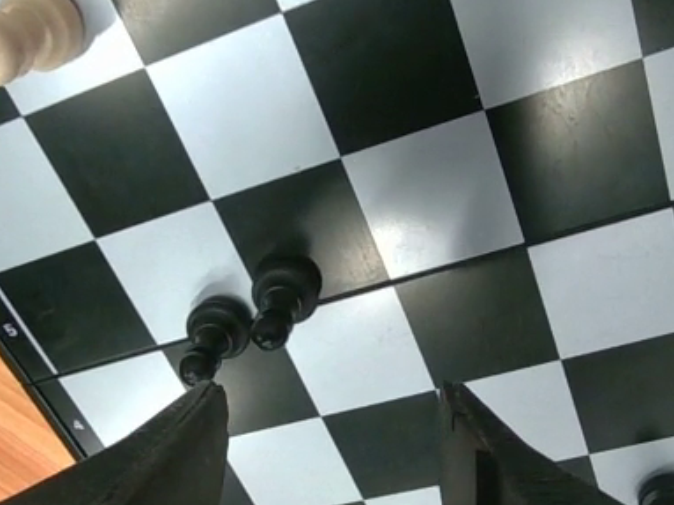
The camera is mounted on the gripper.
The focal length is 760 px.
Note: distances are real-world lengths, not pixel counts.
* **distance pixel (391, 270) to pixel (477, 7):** 0.060 meters.
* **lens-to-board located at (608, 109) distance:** 0.151 meters.
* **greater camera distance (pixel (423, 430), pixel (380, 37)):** Pixel (423, 430).
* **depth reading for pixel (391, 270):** 0.174 meters.
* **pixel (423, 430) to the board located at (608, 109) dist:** 0.092 meters.
